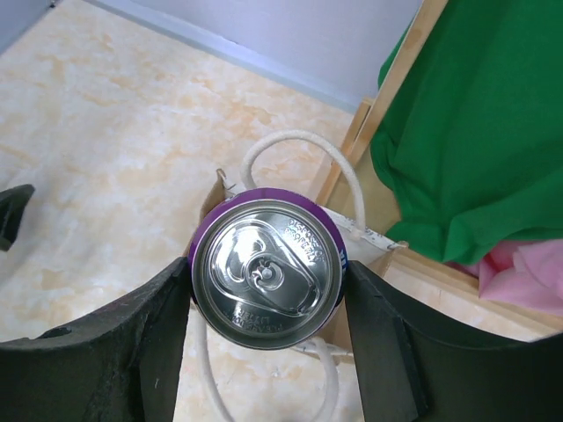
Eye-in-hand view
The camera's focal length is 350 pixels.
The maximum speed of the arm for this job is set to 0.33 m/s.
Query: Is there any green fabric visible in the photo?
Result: Yes, green fabric is visible on the right side of the photo.
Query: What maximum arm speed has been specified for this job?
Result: The maximum arm speed specified for this job is 0.33 m/s.
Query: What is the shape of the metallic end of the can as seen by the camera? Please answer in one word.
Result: Round
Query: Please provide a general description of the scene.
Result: A gripper with two dark fingers holds a beverage can, seen from its metallic end, above a bag with white handles. The bag rests on a beige, marbled surface. To the right, green and pink fabric lies in or over a light wooden frame.
Query: Say which is nearer to the lens: point [108, 314] or the purple beverage can @ [266, 268]. Tell me briefly.
Result: Point [108, 314], by the look of it.
